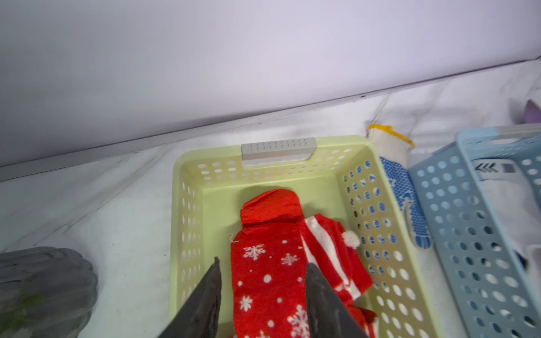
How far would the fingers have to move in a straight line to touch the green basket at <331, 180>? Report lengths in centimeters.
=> Roughly 20.5 centimeters.
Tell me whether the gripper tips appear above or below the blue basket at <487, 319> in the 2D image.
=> In the 2D image, the gripper tips are above the blue basket at <487, 319>.
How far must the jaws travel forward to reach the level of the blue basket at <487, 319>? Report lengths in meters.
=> 0.048 meters ahead.
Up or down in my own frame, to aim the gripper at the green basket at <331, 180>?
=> Move the gripper down.
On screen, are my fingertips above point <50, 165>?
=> No.
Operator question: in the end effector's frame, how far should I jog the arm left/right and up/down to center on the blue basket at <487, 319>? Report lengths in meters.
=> Go 0.235 meters right and 0.139 meters down.
